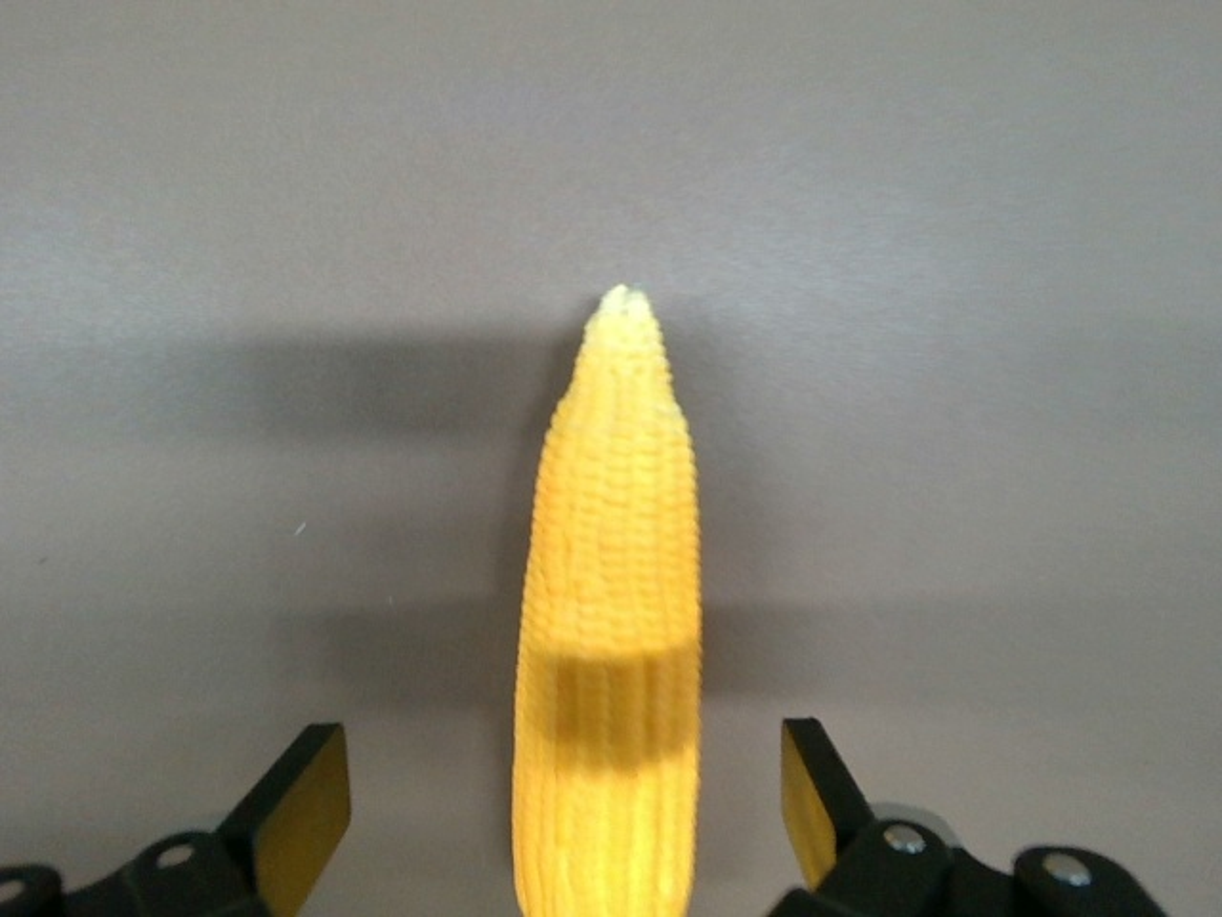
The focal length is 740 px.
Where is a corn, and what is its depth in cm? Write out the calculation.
Position in the image: (608, 648)
Endpoints: (524, 600), (700, 603)
Apparent size = √((700 − 524)² + (603 − 600)²) = 176 px
True size ≈ 4.3 cm
Distance = focal length × true size / apparent size = 740 × 4.3 / 176 = 18.1 cm
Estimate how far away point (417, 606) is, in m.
0.217
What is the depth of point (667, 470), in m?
0.173
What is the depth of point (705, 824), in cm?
22.8
